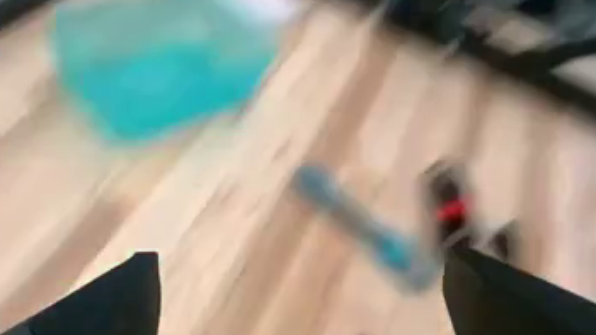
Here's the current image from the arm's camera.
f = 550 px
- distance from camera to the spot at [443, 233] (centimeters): 52.3
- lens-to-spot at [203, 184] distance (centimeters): 47.6
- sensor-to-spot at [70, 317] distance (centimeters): 7.2
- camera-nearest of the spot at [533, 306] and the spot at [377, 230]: spot at [533, 306]
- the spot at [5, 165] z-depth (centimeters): 42.0
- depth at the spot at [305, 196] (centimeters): 50.7
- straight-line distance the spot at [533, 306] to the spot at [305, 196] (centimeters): 42.8
